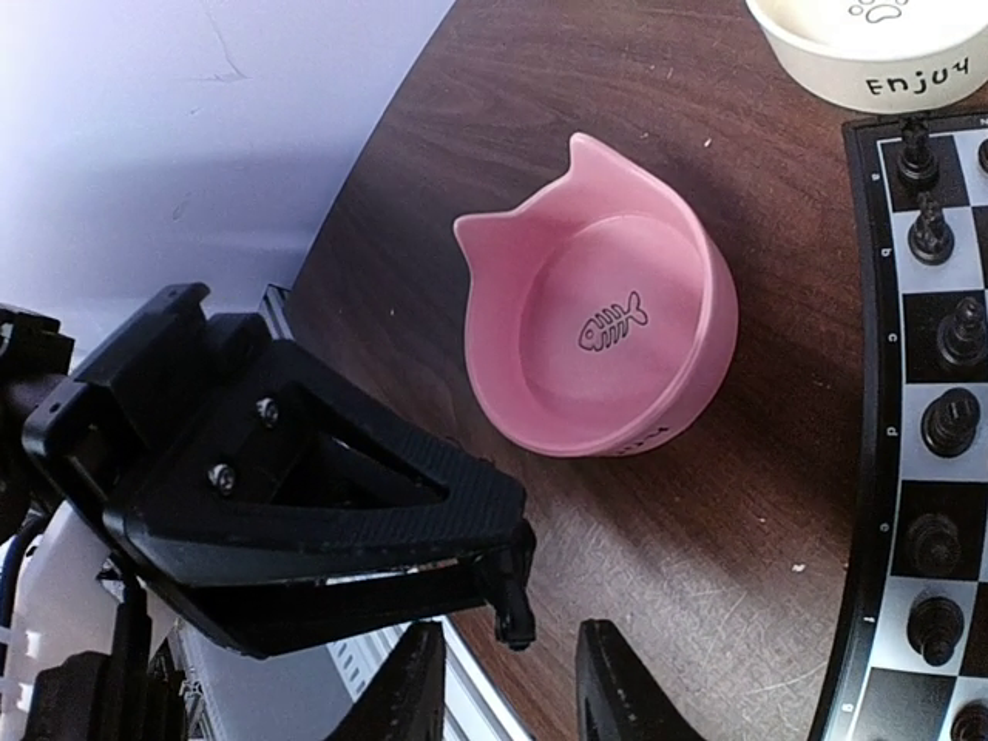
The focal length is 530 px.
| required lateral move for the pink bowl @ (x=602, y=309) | right |
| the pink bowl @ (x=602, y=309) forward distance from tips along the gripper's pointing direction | 0.169 metres |
